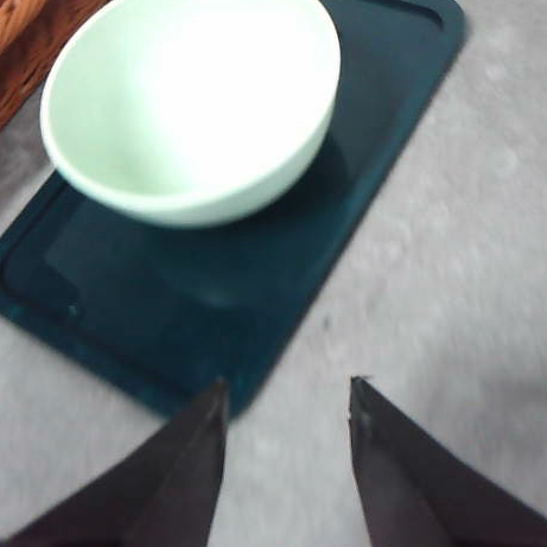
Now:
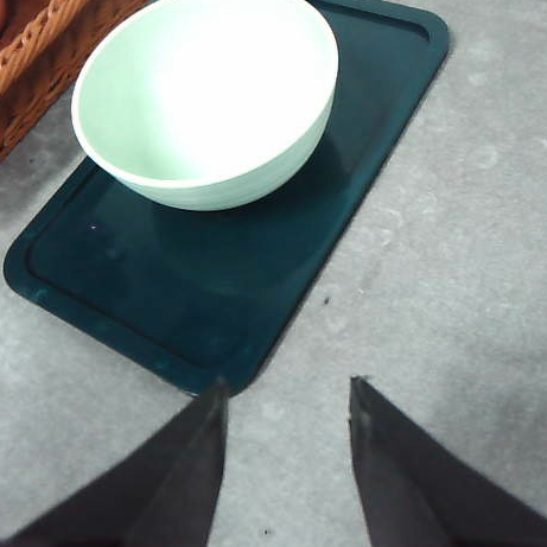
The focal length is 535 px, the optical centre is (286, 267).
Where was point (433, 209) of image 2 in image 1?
[445, 221]
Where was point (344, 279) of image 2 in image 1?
[346, 300]
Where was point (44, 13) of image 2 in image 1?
[11, 0]
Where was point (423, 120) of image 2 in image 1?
[434, 119]
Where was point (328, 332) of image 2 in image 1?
[328, 360]
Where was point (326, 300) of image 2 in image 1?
[327, 324]
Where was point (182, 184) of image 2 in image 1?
[169, 200]
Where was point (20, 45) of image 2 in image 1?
out of view
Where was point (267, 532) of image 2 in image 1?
out of view
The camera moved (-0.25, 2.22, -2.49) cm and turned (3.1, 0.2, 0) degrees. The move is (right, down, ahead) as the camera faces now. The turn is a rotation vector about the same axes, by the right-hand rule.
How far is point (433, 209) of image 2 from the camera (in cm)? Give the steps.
Match in image 1: (445, 221)
Lens distortion: small
Corrected for the turn = (445, 221) rotated by (-3.1, -0.2, 0) degrees = (442, 250)
Parallax in y = 250 - 209 = 41 px
Pixels from centre = 250 - 267 = -17 px
Depth = (focal length * move down - pixels from centre * move ahead) / parallax = (535 * 2.22 - (-17) * (-2.49)) / 41 = (1187.7 - 42.33) / 41 = 1145.37 / 41 = 27.9 cm
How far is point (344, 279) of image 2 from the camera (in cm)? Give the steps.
Match in image 1: (346, 300)
Lens distortion: small
Corrected for the turn = (346, 300) rotated by (-3.1, -0.2, 0) degrees = (344, 329)
Parallax in y = 329 - 279 = 50 px
Pixels from centre = 329 - 267 = 62 px
Depth = (focal length * move down - pixels from centre * move ahead) / parallax = (535 * 2.22 - 62 * (-2.49)) / 50 = (1187.7 - (-154.38)) / 50 = 1342.08 / 50 = 26.8 cm
